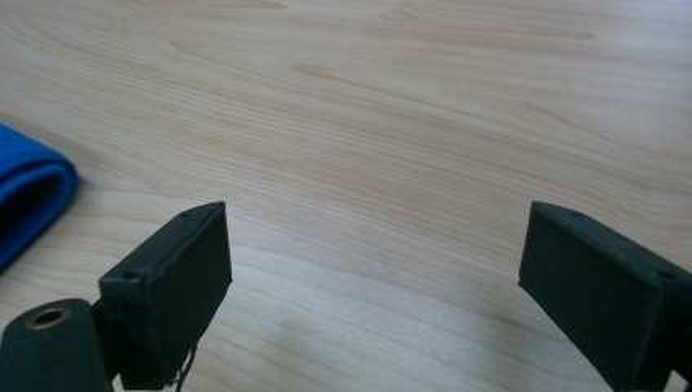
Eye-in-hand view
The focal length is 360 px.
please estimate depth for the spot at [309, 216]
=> 5.6 in.
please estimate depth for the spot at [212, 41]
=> 8.5 in.
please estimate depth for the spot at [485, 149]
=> 5.9 in.
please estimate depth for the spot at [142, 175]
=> 6.5 in.
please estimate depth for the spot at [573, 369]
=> 4.1 in.
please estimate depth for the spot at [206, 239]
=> 3.2 in.
